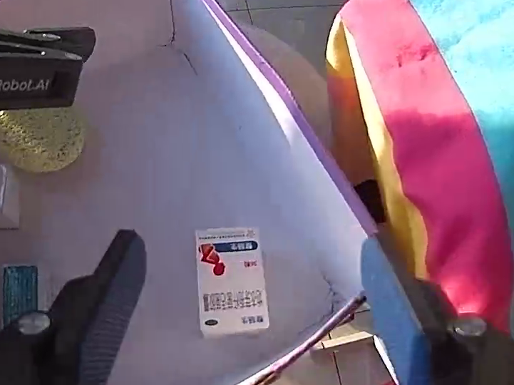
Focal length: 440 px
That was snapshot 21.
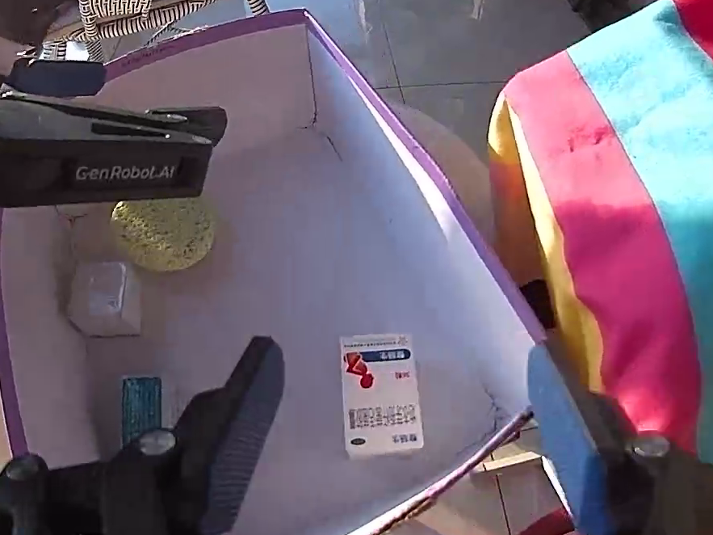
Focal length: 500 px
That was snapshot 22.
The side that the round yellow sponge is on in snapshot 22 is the left.
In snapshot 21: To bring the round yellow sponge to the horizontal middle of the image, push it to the right.
